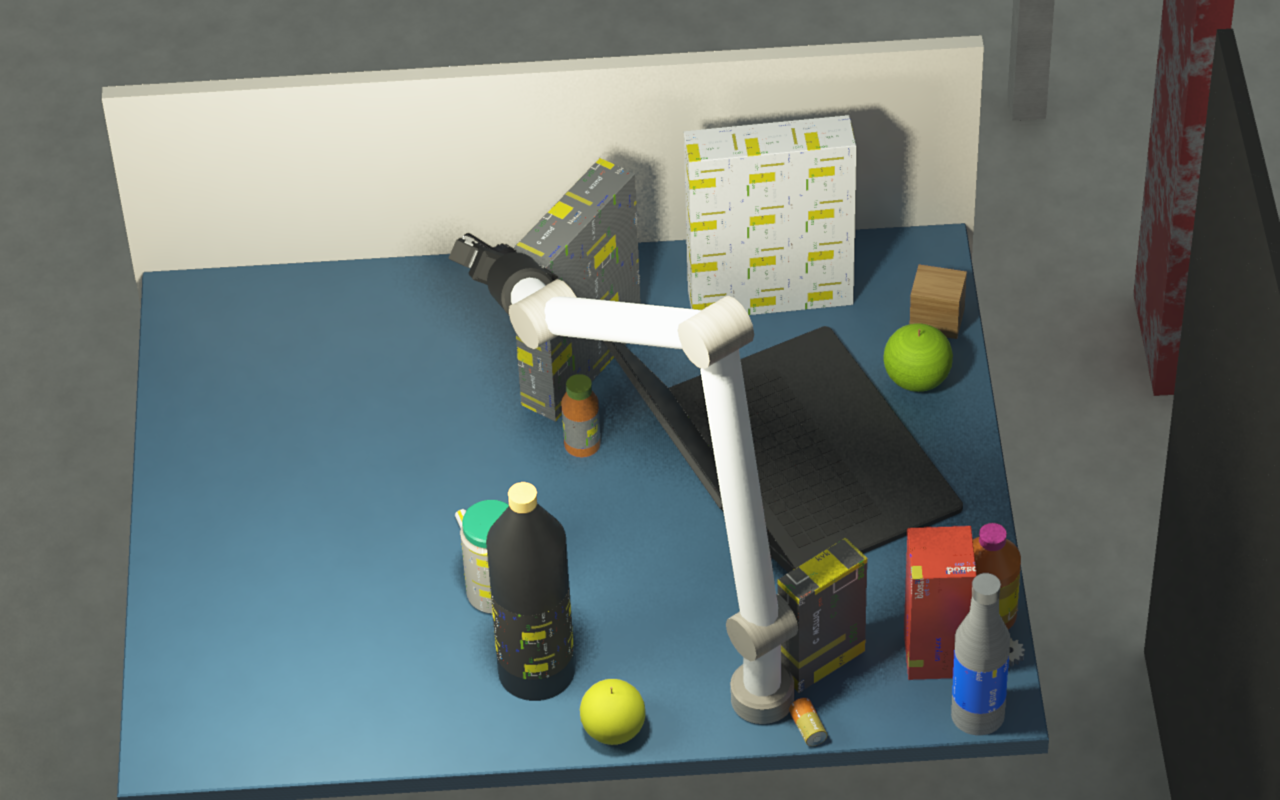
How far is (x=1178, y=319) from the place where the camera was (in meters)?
5.600

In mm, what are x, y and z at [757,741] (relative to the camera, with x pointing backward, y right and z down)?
(-4151, 132, 383)

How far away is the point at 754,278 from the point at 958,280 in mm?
249

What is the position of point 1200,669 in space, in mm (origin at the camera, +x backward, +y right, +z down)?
(-4899, 741, 356)

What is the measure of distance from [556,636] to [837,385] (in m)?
0.568

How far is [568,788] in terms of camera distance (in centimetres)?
526.2

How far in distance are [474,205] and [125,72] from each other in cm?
183.0

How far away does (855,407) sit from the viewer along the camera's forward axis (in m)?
4.468

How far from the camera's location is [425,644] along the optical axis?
425.8cm

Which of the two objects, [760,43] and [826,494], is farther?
[760,43]

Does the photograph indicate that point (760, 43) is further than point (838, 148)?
Yes

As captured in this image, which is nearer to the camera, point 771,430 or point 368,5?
point 771,430

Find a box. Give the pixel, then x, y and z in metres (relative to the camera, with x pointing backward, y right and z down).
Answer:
(936, 597), at (-4.093, 0.328, 0.218)

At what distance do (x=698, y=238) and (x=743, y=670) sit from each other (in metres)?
0.601

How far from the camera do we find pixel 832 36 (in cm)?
630.2

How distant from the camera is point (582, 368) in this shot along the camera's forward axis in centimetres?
448.4

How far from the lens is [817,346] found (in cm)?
453.7

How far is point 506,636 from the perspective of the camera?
13.539 feet
